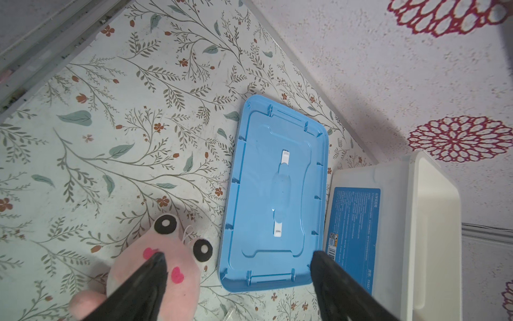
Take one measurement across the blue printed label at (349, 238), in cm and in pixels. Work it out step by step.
True size ≈ 9.3 cm
Endpoints: (328, 236), (376, 241)
Size in pixels = sqrt((376 - 328)^2 + (241 - 236)^2) = 48 px
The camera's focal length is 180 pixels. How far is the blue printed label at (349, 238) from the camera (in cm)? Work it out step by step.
Distance from the camera = focal length * true size / size in pixels = 180 * 9.3 / 48 = 34.9 cm
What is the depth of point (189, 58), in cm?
30.9
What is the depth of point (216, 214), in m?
0.31
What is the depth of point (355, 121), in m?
0.54
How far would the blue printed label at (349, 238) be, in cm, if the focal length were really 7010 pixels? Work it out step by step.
Distance from the camera = focal length * true size / size in pixels = 7010 * 9.3 / 48 = 1358.2 cm
